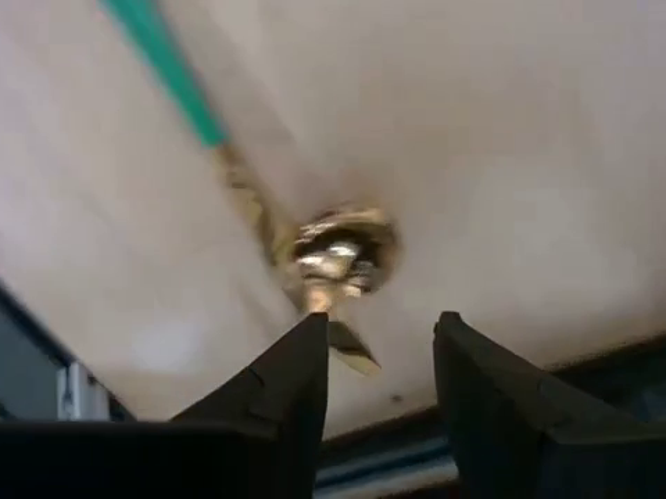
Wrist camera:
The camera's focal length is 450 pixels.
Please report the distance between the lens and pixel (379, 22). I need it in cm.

Its depth is about 15.4 centimetres.

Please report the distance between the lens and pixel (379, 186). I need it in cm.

Its depth is about 18.1 centimetres.

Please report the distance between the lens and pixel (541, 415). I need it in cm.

Its depth is about 6.0 centimetres.

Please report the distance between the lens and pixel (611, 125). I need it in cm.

Its depth is about 15.3 centimetres.

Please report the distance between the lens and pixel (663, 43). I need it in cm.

Its depth is about 13.9 centimetres.

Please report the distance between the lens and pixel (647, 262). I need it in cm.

Its depth is about 17.2 centimetres.

